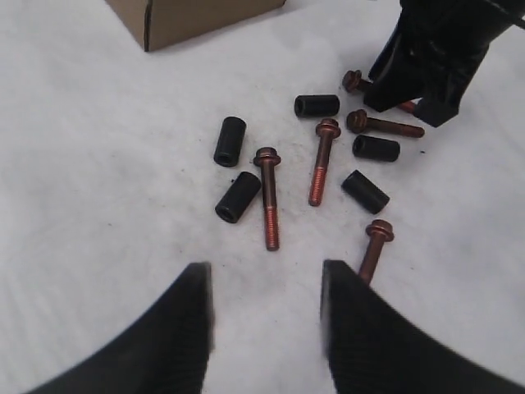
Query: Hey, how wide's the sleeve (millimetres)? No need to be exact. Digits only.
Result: 18
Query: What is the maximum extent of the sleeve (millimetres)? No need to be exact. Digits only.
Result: 37
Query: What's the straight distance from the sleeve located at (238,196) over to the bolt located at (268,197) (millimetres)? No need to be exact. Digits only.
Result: 23
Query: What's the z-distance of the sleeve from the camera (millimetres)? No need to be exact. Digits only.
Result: 265
